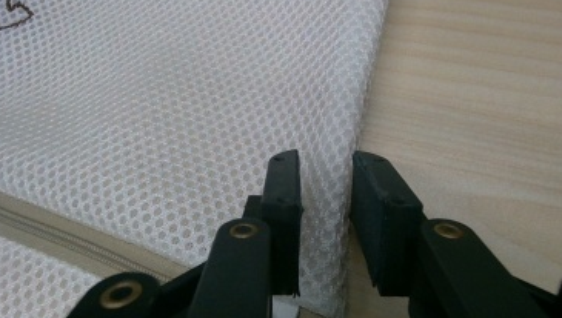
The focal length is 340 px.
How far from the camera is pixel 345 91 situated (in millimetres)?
113

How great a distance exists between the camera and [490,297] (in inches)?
1.96

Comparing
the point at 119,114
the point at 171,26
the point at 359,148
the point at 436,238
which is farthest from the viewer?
the point at 171,26

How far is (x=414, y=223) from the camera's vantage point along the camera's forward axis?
2.80 inches

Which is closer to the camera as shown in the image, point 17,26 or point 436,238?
point 436,238

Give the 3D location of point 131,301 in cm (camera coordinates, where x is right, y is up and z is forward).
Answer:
(-2.4, -2.3, 5.5)

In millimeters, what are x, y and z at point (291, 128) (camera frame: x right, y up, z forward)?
(4, 10, 114)

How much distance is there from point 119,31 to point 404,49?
5.23 inches

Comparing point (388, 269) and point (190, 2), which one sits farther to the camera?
point (190, 2)

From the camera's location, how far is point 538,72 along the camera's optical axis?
0.126 meters

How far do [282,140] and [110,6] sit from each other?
125 millimetres

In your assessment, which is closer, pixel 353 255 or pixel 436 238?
pixel 436 238

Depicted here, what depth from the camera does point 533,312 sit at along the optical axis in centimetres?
4.7

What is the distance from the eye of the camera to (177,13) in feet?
0.531

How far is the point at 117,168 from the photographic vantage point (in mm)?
116

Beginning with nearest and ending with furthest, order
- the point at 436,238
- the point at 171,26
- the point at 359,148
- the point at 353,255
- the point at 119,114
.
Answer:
the point at 436,238, the point at 353,255, the point at 359,148, the point at 119,114, the point at 171,26

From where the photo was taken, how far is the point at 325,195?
9.5 centimetres

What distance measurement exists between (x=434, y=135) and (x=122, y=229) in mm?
111

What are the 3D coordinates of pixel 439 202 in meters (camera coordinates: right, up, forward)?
(0.055, -0.015, 0.113)

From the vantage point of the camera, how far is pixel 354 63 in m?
0.119

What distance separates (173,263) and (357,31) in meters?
0.104

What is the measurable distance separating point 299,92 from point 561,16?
4.62 inches
